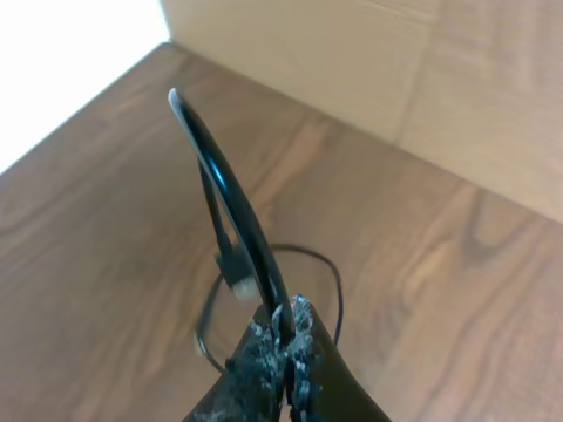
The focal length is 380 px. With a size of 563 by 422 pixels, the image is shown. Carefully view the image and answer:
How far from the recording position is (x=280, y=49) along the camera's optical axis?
501mm

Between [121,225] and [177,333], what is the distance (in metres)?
0.158

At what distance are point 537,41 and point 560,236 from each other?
227 mm

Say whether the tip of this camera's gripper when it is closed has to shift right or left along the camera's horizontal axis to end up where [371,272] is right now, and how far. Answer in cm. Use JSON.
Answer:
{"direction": "right", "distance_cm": 9.9}

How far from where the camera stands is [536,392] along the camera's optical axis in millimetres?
353

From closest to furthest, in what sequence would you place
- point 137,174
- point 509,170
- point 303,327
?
point 303,327, point 509,170, point 137,174

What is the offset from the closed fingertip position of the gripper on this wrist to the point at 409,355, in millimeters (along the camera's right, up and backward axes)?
(127, -108, -279)

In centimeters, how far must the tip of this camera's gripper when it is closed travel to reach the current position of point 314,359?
2.7

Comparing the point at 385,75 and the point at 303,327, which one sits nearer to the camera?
the point at 303,327

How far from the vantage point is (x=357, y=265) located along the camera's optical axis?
0.424 meters

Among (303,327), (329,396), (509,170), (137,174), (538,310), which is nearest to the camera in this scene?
(329,396)

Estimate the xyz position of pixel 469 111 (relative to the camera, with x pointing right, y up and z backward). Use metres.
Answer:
(0.201, 0.106, -0.406)

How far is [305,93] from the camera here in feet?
1.752

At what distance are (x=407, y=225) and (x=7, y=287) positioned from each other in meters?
0.467

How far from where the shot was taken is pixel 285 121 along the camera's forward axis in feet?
1.764

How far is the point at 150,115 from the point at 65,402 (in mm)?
381

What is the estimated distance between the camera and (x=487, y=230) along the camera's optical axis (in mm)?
438

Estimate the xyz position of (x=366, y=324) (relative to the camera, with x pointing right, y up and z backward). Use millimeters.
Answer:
(87, -116, -392)

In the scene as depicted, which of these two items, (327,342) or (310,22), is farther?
(310,22)

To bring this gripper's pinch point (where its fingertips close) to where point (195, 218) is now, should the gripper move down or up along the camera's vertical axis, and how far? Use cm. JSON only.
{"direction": "up", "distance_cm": 2.5}

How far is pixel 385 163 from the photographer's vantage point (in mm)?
492

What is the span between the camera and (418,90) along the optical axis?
42.4 cm

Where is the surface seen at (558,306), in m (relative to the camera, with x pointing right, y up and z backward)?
(0.285, -0.098, -0.391)

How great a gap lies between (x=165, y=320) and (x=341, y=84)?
0.350 meters

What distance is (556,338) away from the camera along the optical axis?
37.6 cm

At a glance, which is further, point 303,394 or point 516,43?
point 516,43

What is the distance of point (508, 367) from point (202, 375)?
0.972 ft
